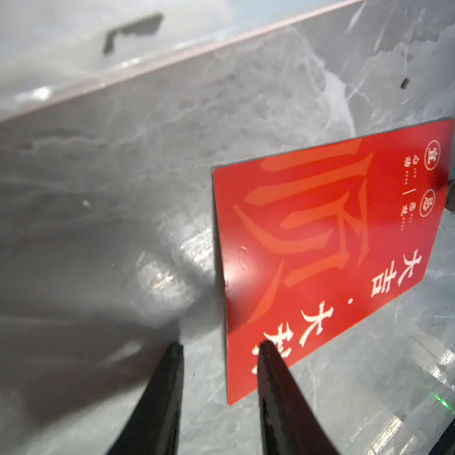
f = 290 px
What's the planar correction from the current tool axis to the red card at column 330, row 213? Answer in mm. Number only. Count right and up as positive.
44, 28
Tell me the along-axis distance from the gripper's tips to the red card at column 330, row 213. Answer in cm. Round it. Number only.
4
